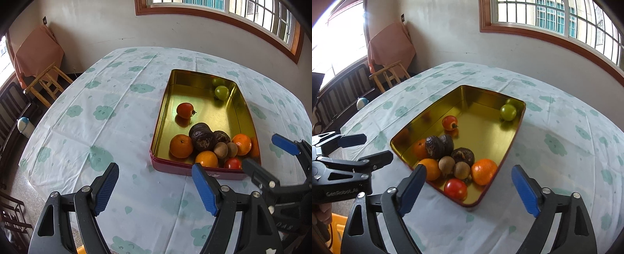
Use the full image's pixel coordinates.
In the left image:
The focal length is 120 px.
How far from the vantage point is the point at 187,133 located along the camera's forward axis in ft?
0.702

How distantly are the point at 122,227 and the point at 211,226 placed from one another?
131 millimetres

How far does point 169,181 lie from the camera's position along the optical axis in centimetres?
16.9

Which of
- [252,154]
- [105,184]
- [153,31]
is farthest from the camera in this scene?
[153,31]

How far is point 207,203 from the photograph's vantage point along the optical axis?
0.229 feet

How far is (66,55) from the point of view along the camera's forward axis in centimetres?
120.4

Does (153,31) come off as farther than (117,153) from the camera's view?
Yes

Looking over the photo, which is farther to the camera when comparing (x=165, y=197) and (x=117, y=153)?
(x=117, y=153)

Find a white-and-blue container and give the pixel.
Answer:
(25, 127)

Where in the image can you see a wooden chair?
[49,84]

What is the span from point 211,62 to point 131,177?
49.8 cm

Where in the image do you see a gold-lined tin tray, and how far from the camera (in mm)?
(245,109), 193 mm

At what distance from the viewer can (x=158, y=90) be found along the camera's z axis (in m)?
0.289

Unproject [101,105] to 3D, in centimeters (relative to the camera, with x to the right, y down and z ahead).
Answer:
(-13.2, -6.6, 27.0)

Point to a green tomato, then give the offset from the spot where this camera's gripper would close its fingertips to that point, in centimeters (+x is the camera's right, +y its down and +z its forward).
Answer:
(222, 93), offset (16.2, -13.1, 11.7)

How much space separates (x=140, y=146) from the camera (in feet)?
0.670

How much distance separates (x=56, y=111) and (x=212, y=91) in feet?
1.513

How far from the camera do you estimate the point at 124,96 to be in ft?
0.930

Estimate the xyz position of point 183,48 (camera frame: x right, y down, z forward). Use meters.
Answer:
(0.242, -0.707, 0.815)

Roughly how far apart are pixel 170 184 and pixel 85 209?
0.135 meters

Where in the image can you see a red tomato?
[233,164]

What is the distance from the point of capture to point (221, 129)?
217 mm
